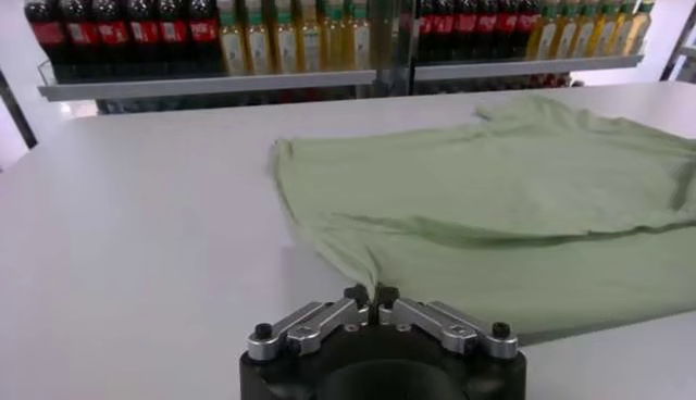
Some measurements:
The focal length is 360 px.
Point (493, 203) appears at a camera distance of 14.1 inches.
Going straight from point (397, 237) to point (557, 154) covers 10.8 inches.
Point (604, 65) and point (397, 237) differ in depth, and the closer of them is point (397, 237).
